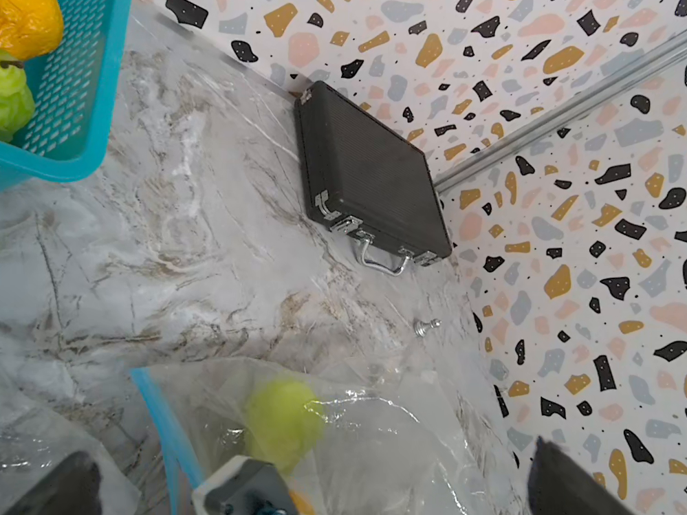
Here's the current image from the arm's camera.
### How far must I translate sideways so my jaws align with the pear (cm)? Return JSON. Count right as positive.
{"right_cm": -2.9}

### The strip sideways from the fingers: how far (cm)? Return JSON. Count right as positive.
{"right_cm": -11.1}

### Moving forward 17 cm along where it's aimed, does the hand stay short of the pear? Return JSON.
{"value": true}

